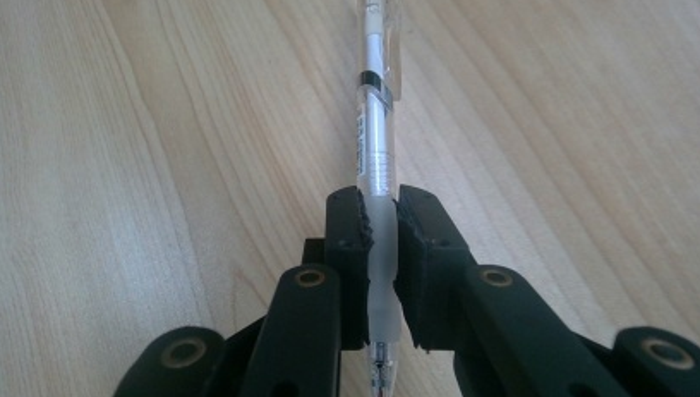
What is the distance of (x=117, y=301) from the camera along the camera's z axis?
0.14 meters

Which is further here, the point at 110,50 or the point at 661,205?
the point at 110,50

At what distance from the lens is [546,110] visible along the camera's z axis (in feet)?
0.49

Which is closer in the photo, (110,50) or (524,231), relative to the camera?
(524,231)

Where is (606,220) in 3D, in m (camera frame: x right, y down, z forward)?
(0.094, 0.008, 0.137)

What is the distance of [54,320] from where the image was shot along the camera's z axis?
0.14 m

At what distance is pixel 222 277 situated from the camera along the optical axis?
0.449ft

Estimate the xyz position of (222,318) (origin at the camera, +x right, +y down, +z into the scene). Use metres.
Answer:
(-0.046, 0.043, 0.133)

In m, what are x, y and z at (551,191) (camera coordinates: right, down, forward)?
(0.076, -0.003, 0.141)

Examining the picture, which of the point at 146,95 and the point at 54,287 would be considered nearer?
the point at 54,287

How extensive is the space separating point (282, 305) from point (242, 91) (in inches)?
4.68

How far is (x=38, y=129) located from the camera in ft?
0.51

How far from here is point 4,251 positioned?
0.14m

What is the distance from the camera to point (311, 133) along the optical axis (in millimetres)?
151

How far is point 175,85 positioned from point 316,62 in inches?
2.42

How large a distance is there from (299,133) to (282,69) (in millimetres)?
31

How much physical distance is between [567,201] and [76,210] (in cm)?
19.0

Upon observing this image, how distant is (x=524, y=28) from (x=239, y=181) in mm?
137

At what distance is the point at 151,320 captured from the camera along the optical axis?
134 mm

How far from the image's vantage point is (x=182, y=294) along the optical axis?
0.445ft

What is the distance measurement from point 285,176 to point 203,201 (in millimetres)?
34
